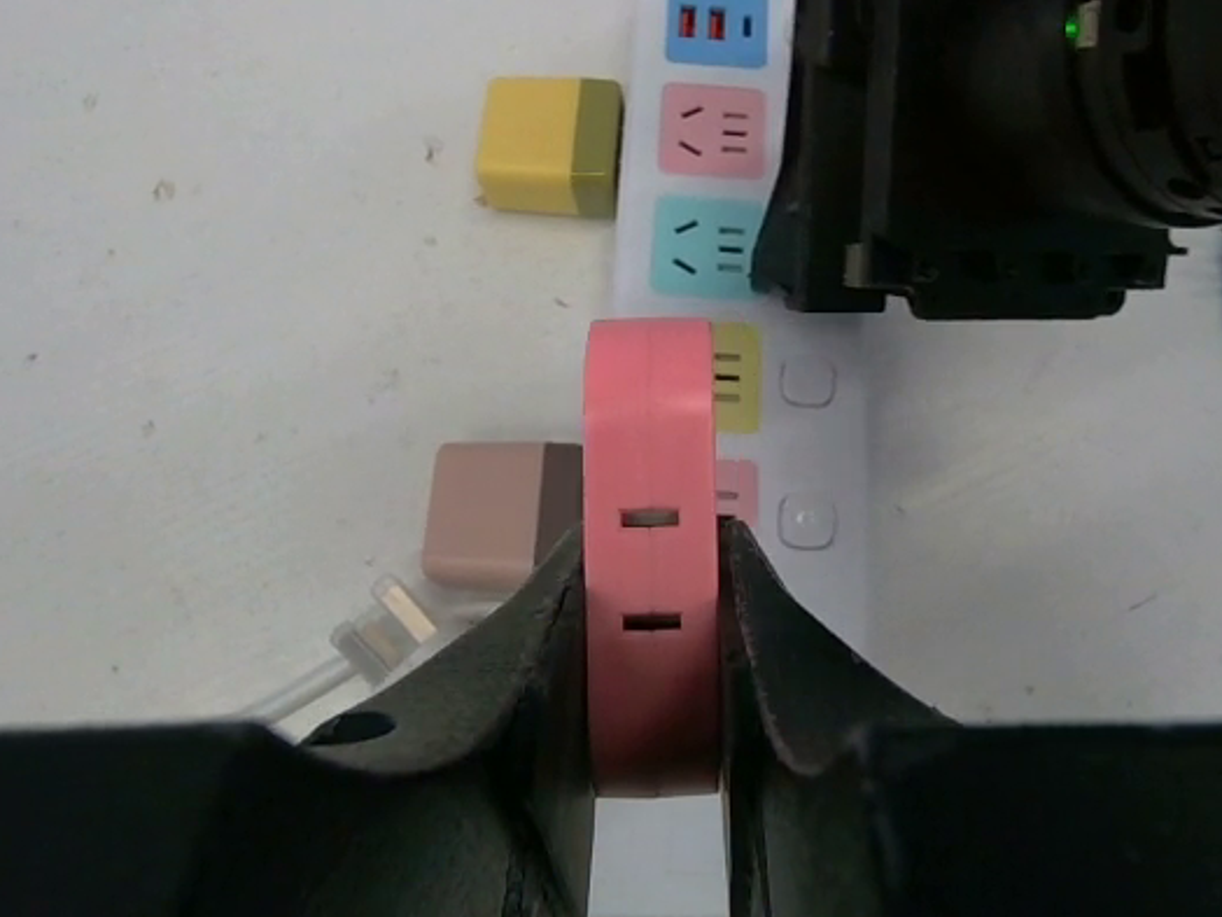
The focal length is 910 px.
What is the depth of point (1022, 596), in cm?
28.3
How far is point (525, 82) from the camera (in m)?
0.300
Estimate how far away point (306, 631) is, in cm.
26.5
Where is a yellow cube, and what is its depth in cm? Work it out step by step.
Position in the image: (549, 134)
Edge pixels: (480, 140), (617, 149)
Apparent span = sqrt((617 - 480)^2 + (149 - 140)^2) = 137 px
Actual span: about 4.4 cm
Distance from the camera = focal length * actual span / apparent span = 910 * 4.4 / 137 = 29.2 cm
